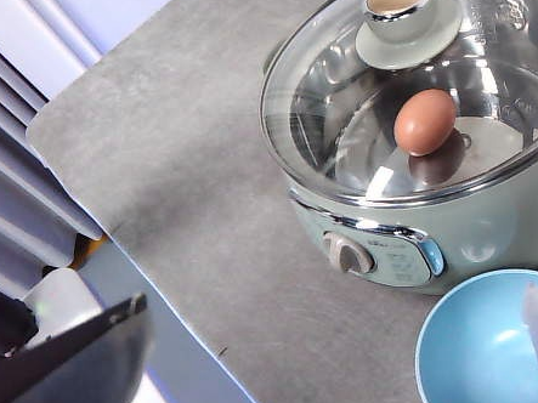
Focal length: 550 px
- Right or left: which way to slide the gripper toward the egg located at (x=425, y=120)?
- Right!
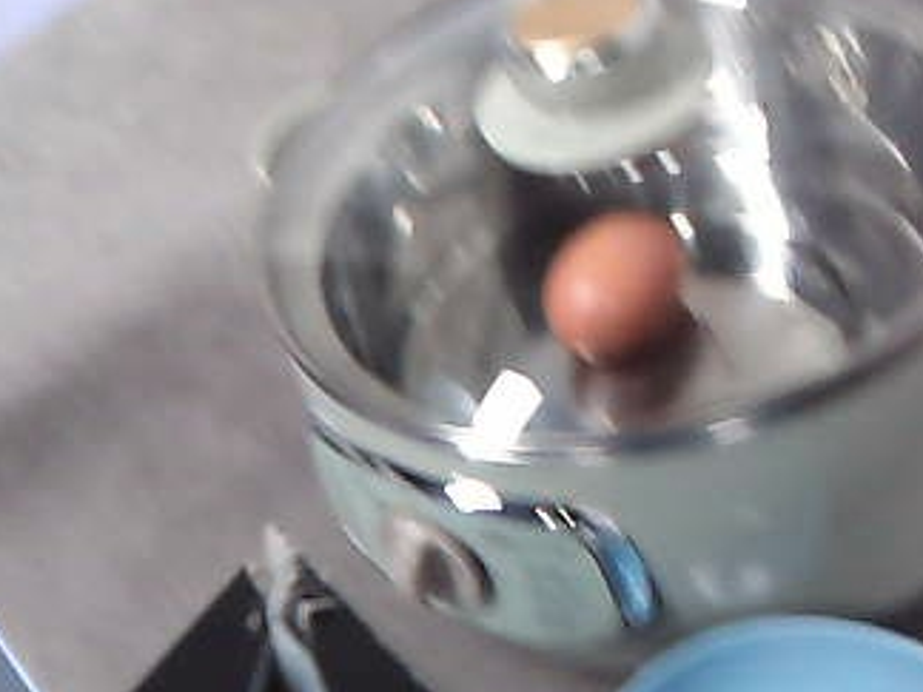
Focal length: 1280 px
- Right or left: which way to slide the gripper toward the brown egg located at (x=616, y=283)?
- Right!
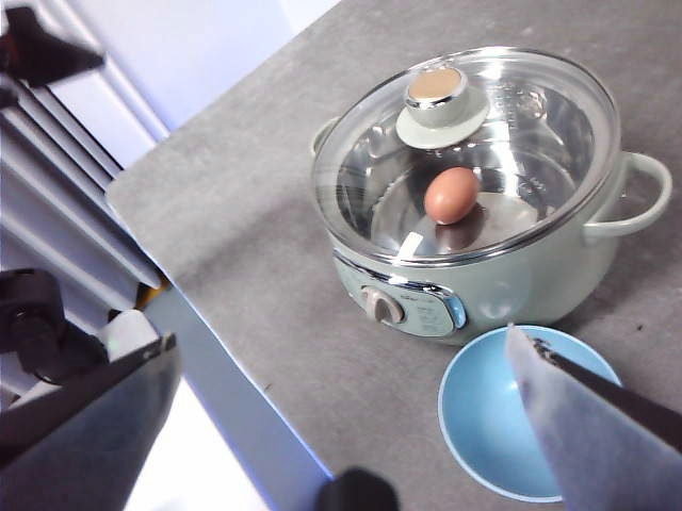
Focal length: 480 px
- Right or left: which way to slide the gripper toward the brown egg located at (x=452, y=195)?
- Right!
